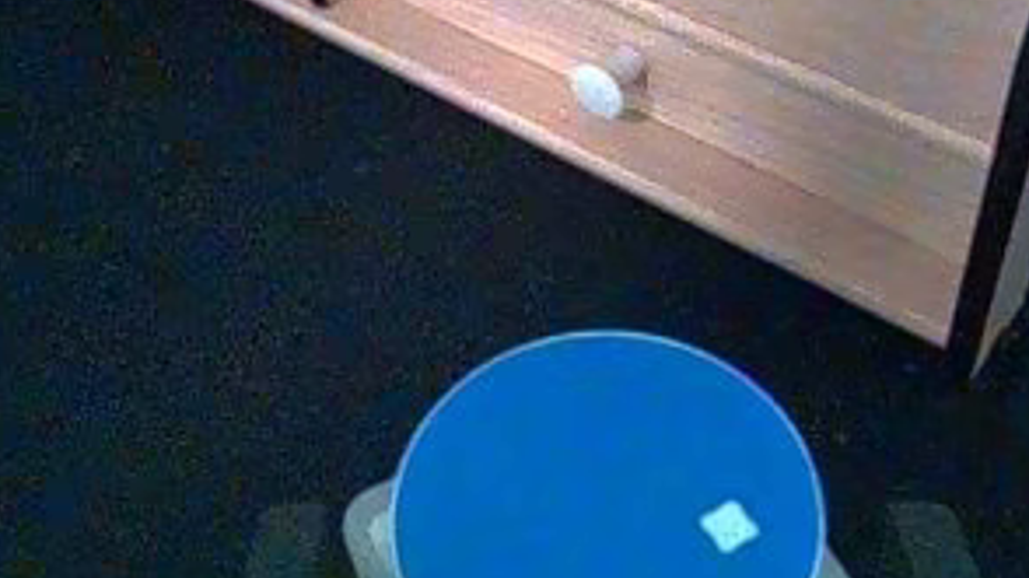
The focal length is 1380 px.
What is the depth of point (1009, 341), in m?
0.252
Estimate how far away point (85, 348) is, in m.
0.264
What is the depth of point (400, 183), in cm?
29.1
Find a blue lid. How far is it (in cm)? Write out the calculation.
Location: (607, 499)
Opposite edges: (393, 527), (824, 527)
Apparent size = 824 - 393 = 431 px
True size ≈ 5.2 cm
Distance = focal length · true size / apparent size = 1380 · 5.2 / 431 = 16.6 cm
